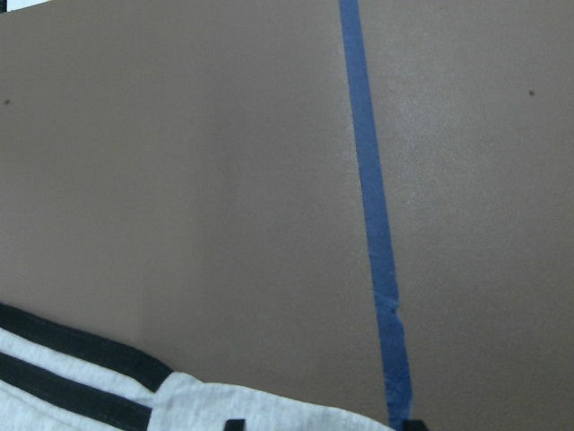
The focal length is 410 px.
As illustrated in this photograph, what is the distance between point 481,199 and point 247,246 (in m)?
0.106

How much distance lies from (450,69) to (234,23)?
125 mm

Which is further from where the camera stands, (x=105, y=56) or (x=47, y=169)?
(x=105, y=56)

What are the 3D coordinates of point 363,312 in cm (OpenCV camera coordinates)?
(3.2, 4.2, 17.5)

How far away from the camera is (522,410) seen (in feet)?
0.496

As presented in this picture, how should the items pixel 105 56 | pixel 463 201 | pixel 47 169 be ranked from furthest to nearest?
pixel 105 56 → pixel 47 169 → pixel 463 201

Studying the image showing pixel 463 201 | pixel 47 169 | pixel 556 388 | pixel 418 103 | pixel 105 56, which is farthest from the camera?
pixel 105 56

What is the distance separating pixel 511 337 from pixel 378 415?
60 mm

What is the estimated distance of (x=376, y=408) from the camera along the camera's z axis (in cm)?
16.2

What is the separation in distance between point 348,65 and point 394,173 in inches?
2.63

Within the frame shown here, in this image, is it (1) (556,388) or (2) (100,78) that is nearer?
(1) (556,388)

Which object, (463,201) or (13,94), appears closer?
(463,201)

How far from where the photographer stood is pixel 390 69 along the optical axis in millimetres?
211

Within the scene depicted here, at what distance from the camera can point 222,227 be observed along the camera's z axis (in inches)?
7.94

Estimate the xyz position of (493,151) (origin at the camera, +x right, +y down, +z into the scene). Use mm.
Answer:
(92, -28, 186)

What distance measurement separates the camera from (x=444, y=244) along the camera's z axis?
177mm

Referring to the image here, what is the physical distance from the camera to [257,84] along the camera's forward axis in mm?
226

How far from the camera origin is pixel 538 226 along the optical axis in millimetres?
171

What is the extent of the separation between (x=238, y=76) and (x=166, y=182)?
2.79 inches

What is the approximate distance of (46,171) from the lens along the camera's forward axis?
0.237 meters

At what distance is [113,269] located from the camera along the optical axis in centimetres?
20.7

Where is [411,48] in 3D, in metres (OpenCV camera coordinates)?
(0.063, -0.085, 0.213)

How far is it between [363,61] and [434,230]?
97 millimetres
